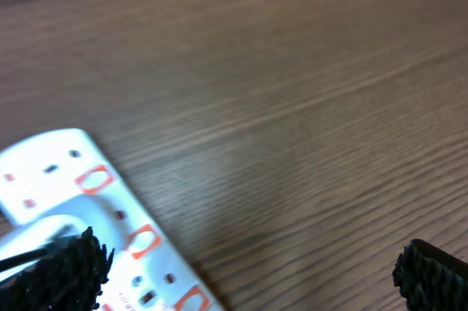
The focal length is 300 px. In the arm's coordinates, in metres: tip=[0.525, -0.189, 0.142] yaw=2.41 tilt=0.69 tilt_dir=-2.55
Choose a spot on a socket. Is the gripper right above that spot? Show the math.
Socket: at (69, 187)
Going straight down, the gripper lands at: (223, 231)
Gap right in the picture: about -0.106 m
Gap up in the picture: about 0.030 m
Picture right, in the arm's axes = (cos(yaw), sin(yaw)) = (cos(2.41), sin(2.41)) = (-0.744, 0.668)
Picture up, in the arm's axes = (-sin(yaw), cos(yaw)) = (-0.668, -0.744)
Move = gap right * picture right + gap up * picture up = -0.106 * (-0.744, 0.668) + 0.030 * (-0.668, -0.744) = (0.059, -0.093) m
Target = tip + move = (0.525, -0.189) + (0.059, -0.093) = (0.584, -0.282) m
Length of the move = sqrt(0.059^2 + (-0.093)^2) = 0.110 m
Lined up (within 0.02 m)? 0.110 >= 0.02, so no
